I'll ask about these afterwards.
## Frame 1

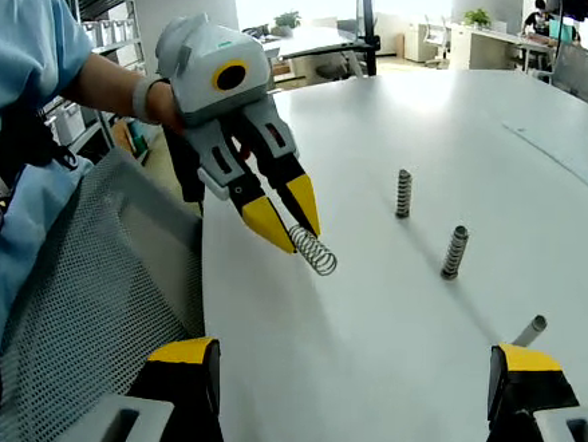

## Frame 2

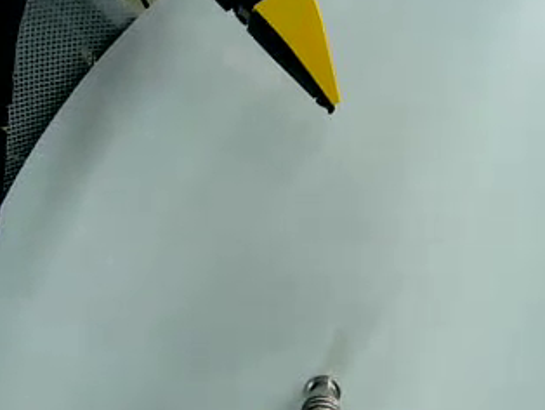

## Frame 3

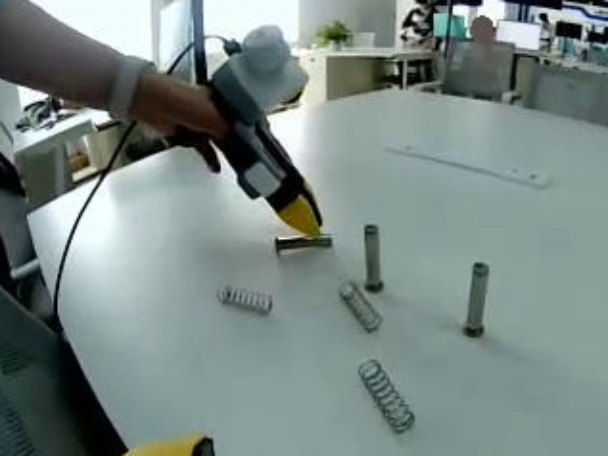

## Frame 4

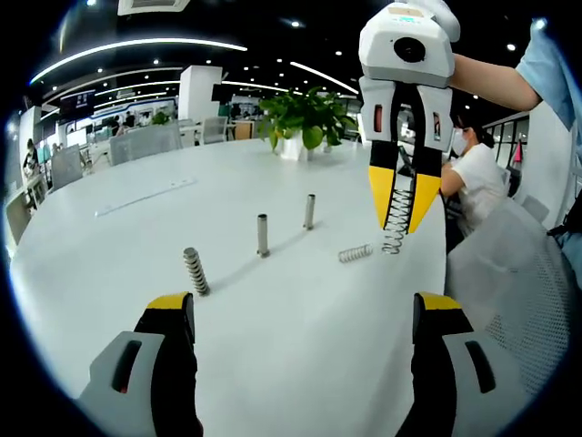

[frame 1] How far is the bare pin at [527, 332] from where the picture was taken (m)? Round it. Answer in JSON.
{"value_m": 0.13}

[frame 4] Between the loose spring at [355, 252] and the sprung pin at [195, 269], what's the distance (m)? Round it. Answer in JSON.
{"value_m": 0.20}

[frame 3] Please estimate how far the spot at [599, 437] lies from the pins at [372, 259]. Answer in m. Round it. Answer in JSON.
{"value_m": 0.22}

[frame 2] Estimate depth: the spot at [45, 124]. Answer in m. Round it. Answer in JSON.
{"value_m": 0.25}

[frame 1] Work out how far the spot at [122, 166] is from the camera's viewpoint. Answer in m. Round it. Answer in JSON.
{"value_m": 0.29}

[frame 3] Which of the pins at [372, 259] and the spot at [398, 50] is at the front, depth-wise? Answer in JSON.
{"value": "pins at [372, 259]"}

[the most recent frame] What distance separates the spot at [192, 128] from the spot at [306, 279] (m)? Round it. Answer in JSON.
{"value_m": 3.04}

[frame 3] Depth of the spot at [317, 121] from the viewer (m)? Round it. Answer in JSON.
{"value_m": 0.94}

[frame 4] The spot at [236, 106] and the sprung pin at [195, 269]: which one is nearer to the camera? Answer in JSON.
{"value": "sprung pin at [195, 269]"}

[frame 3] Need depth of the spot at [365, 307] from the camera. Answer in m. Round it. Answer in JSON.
{"value_m": 0.32}

